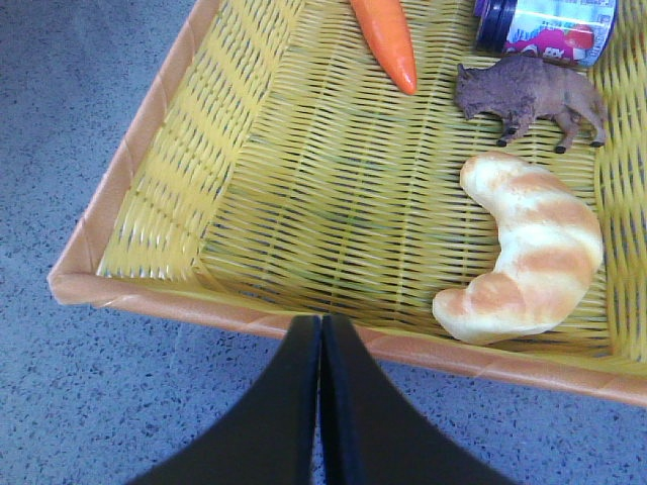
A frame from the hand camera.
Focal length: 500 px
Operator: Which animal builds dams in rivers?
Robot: Beavers build dams in rivers using branches and mud.
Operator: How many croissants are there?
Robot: Just one.
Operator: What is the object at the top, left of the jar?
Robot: A carrot.
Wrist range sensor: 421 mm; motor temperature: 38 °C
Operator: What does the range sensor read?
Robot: 421 mm.
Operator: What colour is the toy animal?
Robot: The toy animal is brown.
Operator: Work out how far the croissant at (530,247) is from the camera's viewpoint. [centimeters] Round it. Use a full sentence.
Robot: The croissant at (530,247) lies at roughly 25 cm from the camera.
